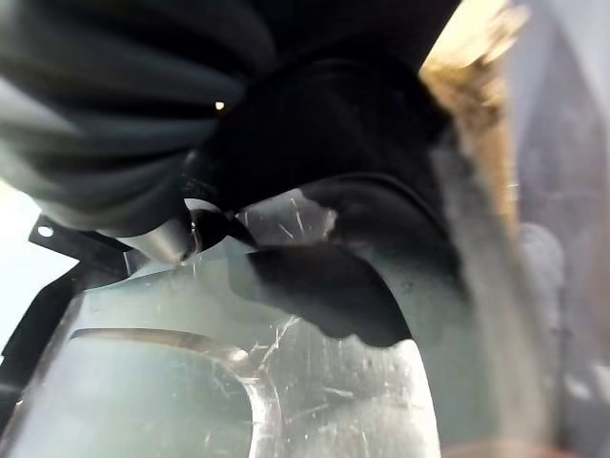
In this image, the depth of the surface at <442, 362> is roughly 93 millimeters.
Measured from the camera, the surface at <266, 364> is 107 millimeters away.
The surface at <309, 336> lies at a distance from the surface at <453, 230> of about 67 millimeters.
The distance from the camera to the surface at <217, 435> is 101 millimeters.
Going straight from the surface at <217, 435> to the surface at <469, 379> covers 81 millimeters.
The estimated depth of the surface at <469, 379> from the camera is 88 millimeters.
The surface at <372, 323> lies at roughly 103 millimeters from the camera.
The surface at <453, 230> appears at a camera distance of 114 millimeters.
